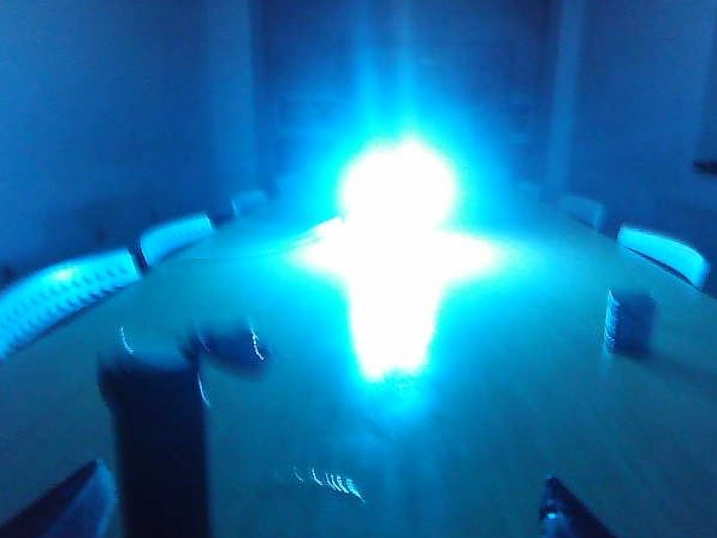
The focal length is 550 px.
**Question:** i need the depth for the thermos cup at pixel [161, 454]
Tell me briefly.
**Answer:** About 15.4 inches from the camera.

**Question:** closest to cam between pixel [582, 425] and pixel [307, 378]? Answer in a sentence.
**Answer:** Pixel [582, 425] is nearer.

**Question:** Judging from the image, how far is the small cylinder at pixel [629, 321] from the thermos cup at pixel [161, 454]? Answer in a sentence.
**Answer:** My estimate is 29.6 inches.

